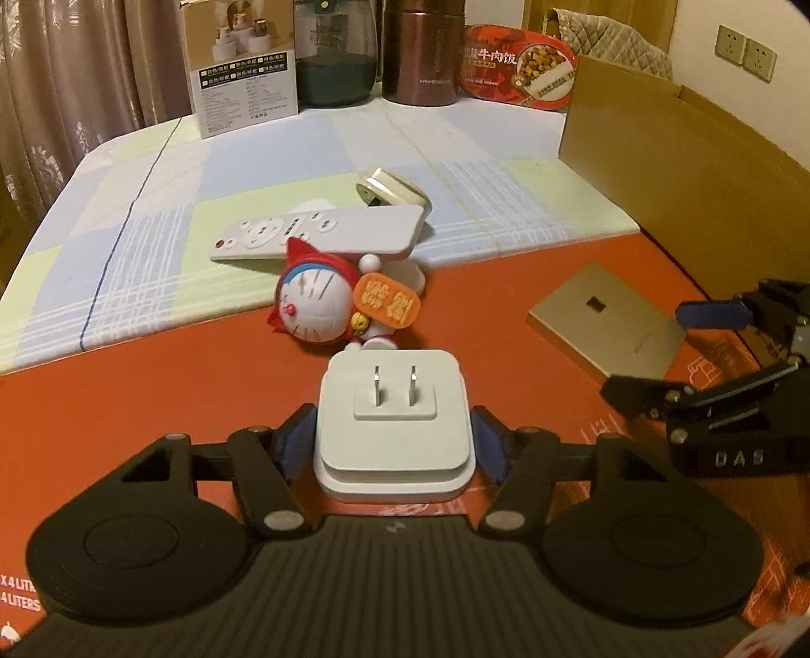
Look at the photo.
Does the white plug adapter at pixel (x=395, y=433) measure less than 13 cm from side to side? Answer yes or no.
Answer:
yes
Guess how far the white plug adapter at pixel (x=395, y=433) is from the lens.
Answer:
approximately 12.7 cm
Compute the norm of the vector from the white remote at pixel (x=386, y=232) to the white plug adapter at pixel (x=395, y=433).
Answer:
approximately 10.5 cm
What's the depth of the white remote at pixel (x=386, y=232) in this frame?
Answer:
approximately 18.9 cm
